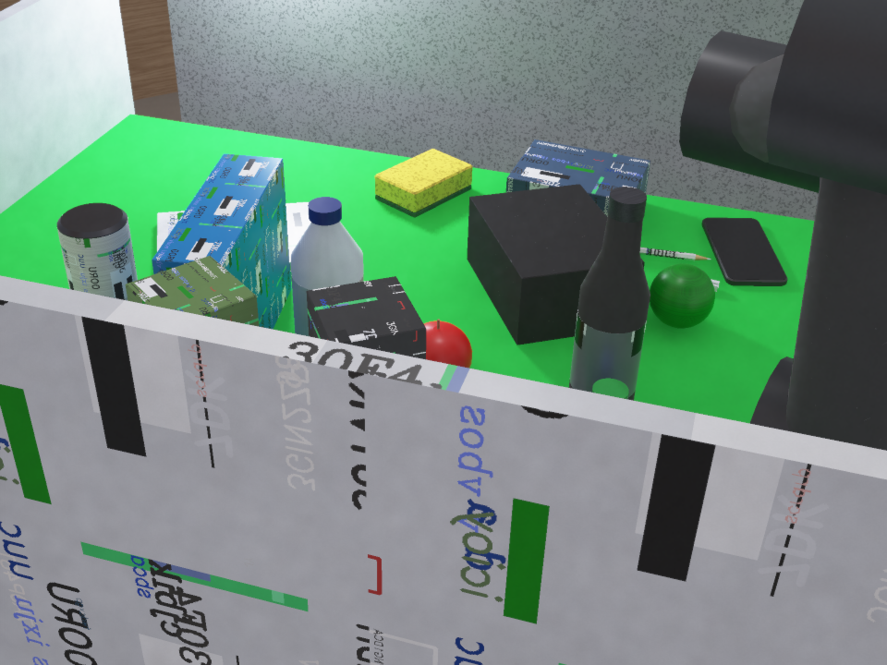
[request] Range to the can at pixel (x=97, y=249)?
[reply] Along the camera's viewing axis, the can at pixel (x=97, y=249) is 104.9 centimetres out.
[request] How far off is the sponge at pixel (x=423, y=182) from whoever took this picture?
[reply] The photo places the sponge at pixel (x=423, y=182) at a depth of 133.0 centimetres.
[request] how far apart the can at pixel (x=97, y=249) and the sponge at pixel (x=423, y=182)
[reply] From the can at pixel (x=97, y=249) to the sponge at pixel (x=423, y=182) it is 42.7 centimetres.
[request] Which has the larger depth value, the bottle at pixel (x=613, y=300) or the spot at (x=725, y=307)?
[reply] As for the bottle at pixel (x=613, y=300) and the spot at (x=725, y=307), the farther away is the spot at (x=725, y=307).
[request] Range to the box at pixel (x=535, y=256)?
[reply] The box at pixel (x=535, y=256) is at a depth of 110.5 centimetres.
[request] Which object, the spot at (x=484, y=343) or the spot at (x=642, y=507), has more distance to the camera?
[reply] For the spot at (x=484, y=343) versus the spot at (x=642, y=507), the deeper object is the spot at (x=484, y=343).
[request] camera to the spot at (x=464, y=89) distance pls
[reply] From the viewpoint of this photo, the spot at (x=464, y=89) is 157.0 centimetres away.
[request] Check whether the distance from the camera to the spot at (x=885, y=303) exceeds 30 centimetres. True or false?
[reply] true
